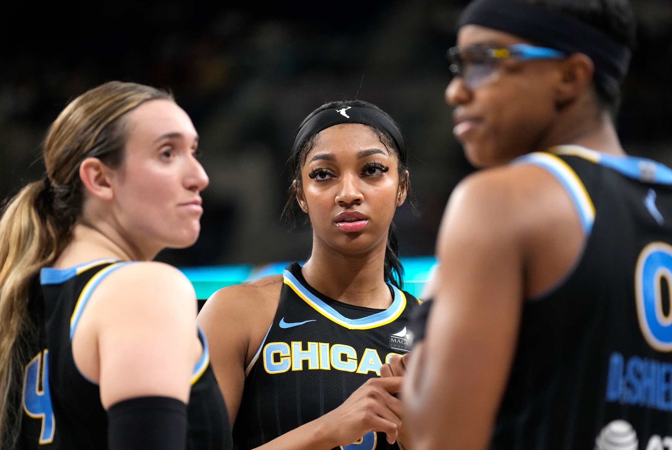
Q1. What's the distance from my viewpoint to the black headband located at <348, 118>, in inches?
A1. 69.3 inches

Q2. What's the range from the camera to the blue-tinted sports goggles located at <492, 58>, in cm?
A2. 118.3 centimetres

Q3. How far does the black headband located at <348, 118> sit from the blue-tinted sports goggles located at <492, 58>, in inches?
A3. 23.6 inches

